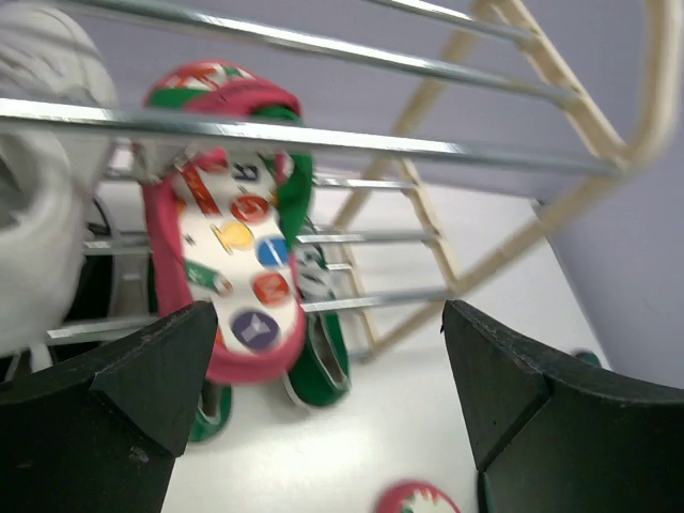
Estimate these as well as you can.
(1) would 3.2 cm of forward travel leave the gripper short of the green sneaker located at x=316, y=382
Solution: Yes
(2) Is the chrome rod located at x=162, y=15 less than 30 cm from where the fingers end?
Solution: Yes
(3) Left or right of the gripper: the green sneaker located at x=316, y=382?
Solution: Left
